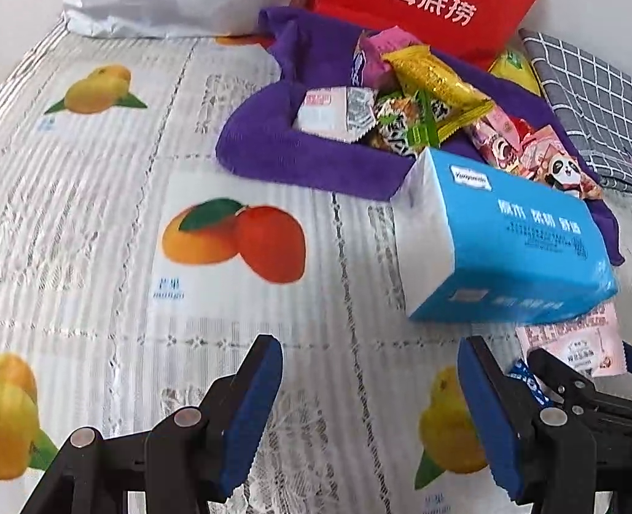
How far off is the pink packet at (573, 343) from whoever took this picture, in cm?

22

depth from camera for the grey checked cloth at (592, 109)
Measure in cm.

42

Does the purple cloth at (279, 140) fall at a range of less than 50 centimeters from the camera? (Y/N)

Y

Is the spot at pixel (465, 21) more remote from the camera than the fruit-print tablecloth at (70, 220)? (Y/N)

Y

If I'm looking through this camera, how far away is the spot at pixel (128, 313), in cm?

17

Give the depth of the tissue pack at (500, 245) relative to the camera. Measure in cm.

18

